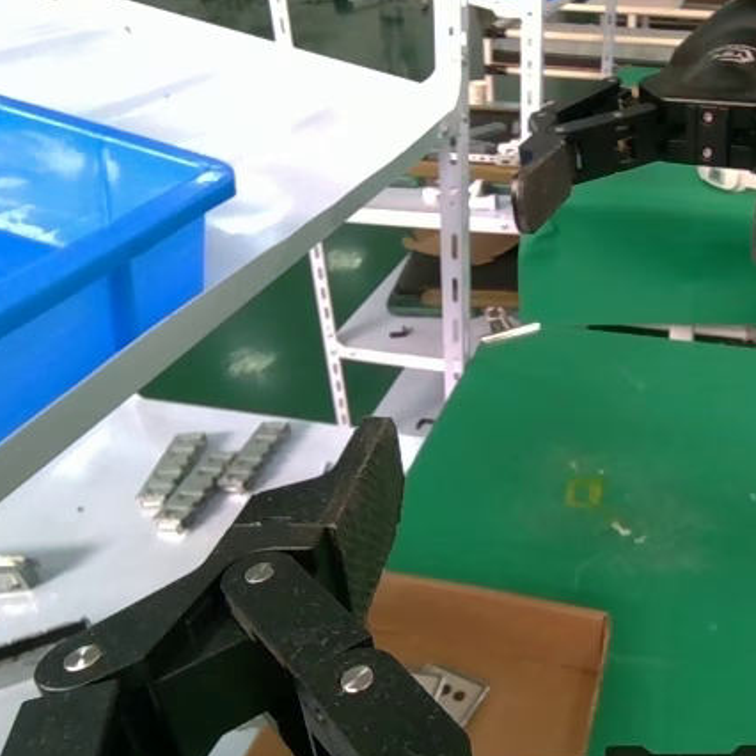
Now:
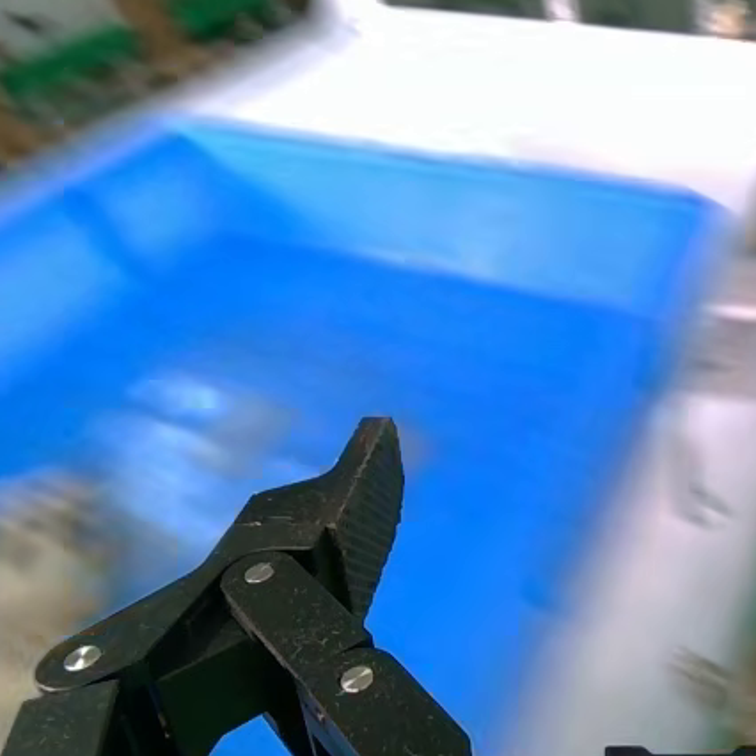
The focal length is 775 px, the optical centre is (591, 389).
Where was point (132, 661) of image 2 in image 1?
on the gripper
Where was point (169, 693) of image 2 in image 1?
on the gripper
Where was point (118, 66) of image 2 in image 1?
out of view
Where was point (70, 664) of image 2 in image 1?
on the gripper
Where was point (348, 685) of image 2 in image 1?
on the gripper
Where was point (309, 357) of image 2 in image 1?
out of view
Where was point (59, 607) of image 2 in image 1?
out of view
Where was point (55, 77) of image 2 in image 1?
out of view
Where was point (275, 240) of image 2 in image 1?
out of view
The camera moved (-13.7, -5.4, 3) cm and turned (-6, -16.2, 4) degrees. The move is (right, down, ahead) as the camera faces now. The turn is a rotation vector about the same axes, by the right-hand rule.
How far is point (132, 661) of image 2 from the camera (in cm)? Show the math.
Match in image 1: it moves with the camera, so can't triangulate
Depth: about 9.1 cm
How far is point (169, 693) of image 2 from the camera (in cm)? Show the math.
Match in image 1: it moves with the camera, so can't triangulate
Depth: about 9.6 cm
